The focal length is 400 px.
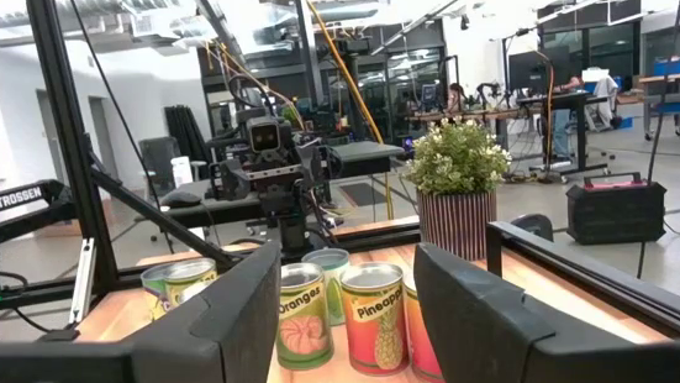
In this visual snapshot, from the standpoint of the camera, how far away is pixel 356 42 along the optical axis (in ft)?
5.189

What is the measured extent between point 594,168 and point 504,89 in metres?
1.452

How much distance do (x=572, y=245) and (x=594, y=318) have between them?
272.3 centimetres

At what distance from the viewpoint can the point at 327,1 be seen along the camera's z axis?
496.8cm

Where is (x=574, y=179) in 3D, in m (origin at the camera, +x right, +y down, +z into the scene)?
(2.459, -0.124, 4.359)

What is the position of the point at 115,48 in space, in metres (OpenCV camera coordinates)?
(-2.598, -1.648, 4.447)

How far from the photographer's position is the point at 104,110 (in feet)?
15.162

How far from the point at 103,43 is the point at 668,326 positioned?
5.357 meters

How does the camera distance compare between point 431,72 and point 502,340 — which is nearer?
point 502,340

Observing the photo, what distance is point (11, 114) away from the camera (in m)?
4.333

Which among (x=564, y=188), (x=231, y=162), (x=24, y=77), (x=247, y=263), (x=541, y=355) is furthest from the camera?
(x=24, y=77)

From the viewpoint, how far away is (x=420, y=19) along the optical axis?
513.1 cm

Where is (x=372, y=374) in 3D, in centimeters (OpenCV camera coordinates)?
(3.3, 19.1, 42.0)

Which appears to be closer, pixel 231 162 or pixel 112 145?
pixel 231 162

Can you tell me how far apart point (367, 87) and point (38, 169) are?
4.209 meters

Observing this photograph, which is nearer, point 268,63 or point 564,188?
point 564,188

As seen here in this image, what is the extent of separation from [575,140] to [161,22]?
4981mm

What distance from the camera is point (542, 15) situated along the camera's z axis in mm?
5302

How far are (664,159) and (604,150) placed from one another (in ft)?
2.172

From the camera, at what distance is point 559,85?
185.92 inches

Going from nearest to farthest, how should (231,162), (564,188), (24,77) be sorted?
1. (231,162)
2. (564,188)
3. (24,77)

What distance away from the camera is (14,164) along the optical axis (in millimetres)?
4331

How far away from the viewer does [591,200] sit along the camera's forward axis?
9.110 ft
